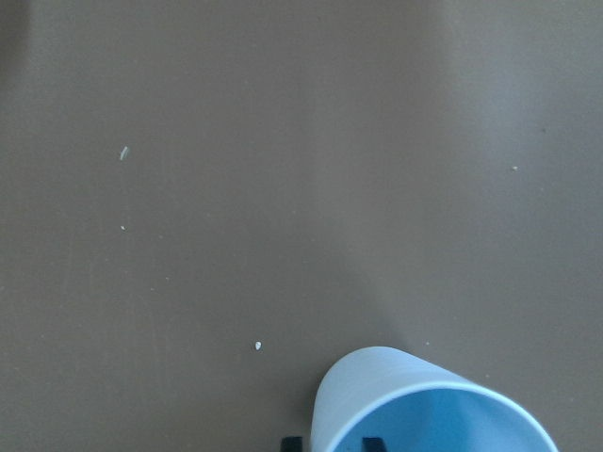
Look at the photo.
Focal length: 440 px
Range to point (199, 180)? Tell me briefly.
0.214 m from the camera.
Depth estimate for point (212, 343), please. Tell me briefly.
About 0.210 m.
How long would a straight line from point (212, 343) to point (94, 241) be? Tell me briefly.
0.076 m
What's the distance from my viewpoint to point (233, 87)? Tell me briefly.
About 0.217 m.
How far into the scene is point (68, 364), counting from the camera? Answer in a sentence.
It's 0.210 m away.
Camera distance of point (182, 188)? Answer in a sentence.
It's 0.214 m away.
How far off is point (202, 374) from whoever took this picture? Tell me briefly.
Around 0.209 m.
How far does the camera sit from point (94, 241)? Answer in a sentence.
Its depth is about 0.213 m.
